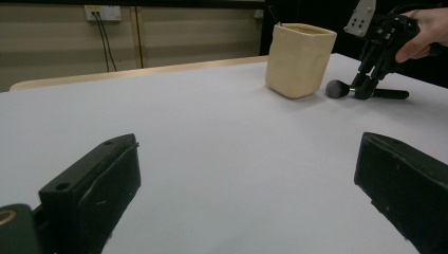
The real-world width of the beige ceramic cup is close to 9.9cm.
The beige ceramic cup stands 10.8cm high.
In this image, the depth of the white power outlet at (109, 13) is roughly 122.5cm.
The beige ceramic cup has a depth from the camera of 34.9cm.
